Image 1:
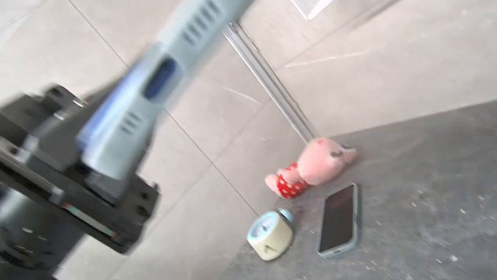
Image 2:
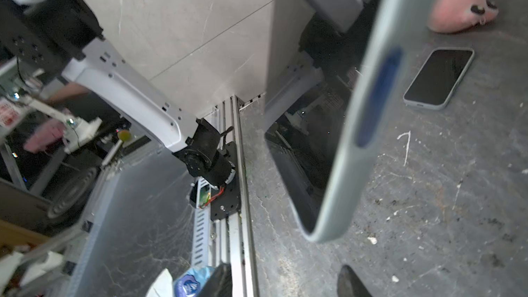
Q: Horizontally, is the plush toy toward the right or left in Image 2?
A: right
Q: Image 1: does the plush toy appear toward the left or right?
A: right
